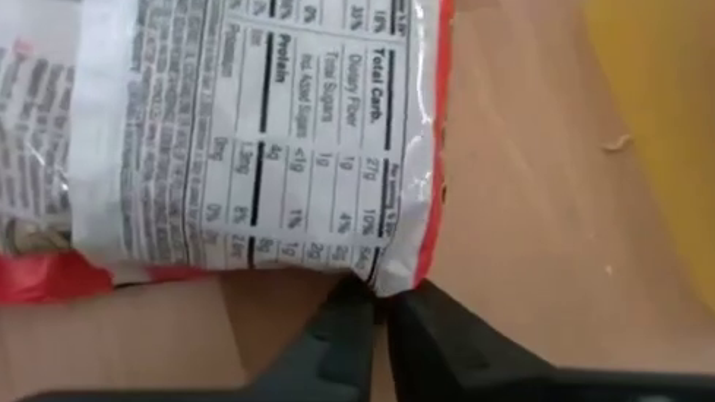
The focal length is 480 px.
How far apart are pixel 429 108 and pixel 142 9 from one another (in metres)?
0.05

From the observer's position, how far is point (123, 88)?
3.13 inches

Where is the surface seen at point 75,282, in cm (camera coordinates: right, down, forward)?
(-5.8, 1.7, 9.3)

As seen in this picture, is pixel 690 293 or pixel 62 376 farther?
pixel 690 293

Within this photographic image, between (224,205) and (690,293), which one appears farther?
(690,293)

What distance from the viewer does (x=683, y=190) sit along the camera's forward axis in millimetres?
128

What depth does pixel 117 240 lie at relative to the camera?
0.08m

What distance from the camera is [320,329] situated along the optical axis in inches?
2.88

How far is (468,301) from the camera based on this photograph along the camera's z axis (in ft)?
0.40

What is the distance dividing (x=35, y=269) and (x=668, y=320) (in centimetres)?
15.4

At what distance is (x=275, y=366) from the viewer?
0.06 m

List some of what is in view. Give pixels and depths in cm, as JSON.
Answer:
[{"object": "orange packet", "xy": [165, 111], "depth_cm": 8.0}]

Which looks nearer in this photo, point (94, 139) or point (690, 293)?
point (94, 139)

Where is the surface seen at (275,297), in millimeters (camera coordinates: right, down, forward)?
(-19, 23, 111)

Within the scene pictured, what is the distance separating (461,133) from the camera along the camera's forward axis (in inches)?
5.17

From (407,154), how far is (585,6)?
9.9cm

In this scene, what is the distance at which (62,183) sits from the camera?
79 millimetres
